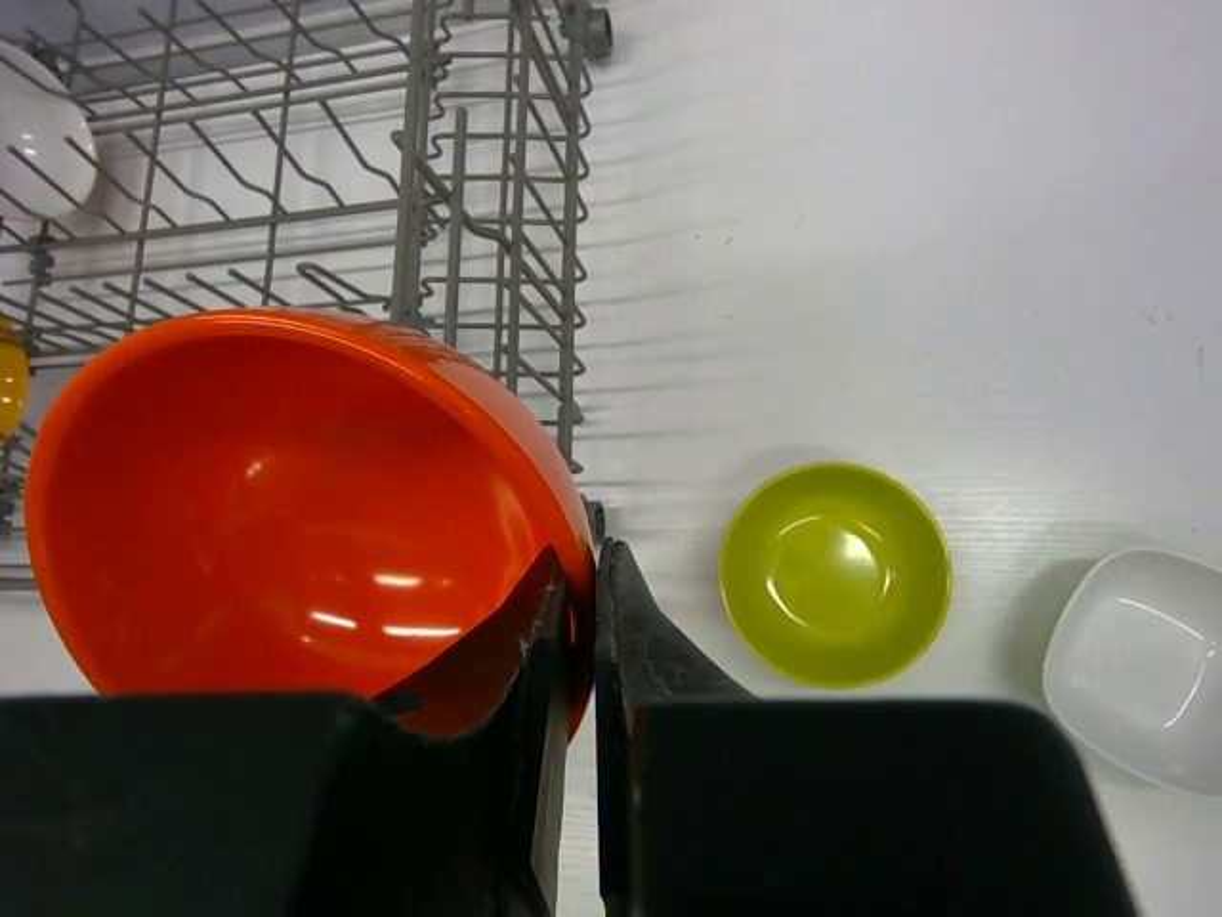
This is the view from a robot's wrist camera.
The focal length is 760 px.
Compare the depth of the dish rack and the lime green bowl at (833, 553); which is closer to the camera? the lime green bowl
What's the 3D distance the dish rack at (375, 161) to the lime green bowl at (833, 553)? 401 millimeters
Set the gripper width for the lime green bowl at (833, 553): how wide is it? 113 millimeters
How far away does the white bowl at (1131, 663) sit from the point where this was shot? 376 millimeters
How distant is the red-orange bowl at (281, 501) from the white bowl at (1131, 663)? 404 millimeters
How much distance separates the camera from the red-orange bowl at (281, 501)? 177 millimeters
